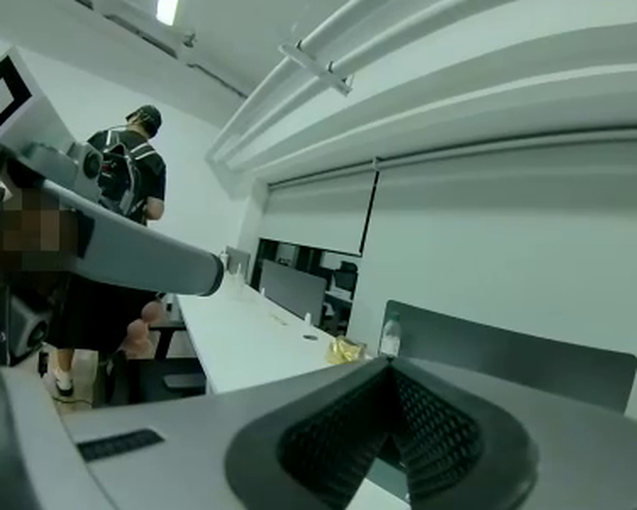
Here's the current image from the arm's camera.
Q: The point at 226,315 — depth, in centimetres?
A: approx. 125.2 cm
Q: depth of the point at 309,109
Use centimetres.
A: approx. 192.5 cm
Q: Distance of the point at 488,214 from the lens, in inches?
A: approx. 36.0 in
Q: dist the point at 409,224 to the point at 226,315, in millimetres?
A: approx. 1026 mm
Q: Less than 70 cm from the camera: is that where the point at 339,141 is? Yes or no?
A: no
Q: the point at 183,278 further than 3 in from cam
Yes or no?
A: yes
